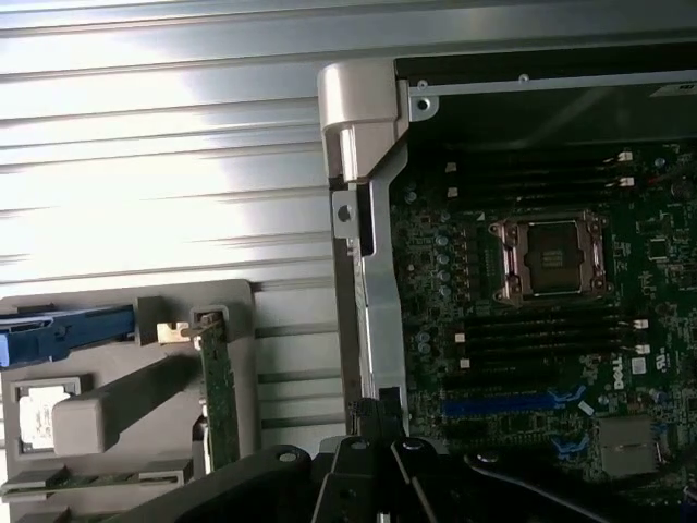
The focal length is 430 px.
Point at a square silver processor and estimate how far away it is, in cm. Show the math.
Pixel: (550, 251)
Endpoints: (502, 262), (602, 255)
Size in the image = √((602 - 502)² + (262 - 255)²) = 100 px
Real size ≈ 8.4 cm
Depth = focal length × real size / size in the image = 430 × 8.4 / 100 = 36.1 cm
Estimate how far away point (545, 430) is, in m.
0.353
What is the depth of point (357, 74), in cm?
20.6
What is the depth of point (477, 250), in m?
0.354
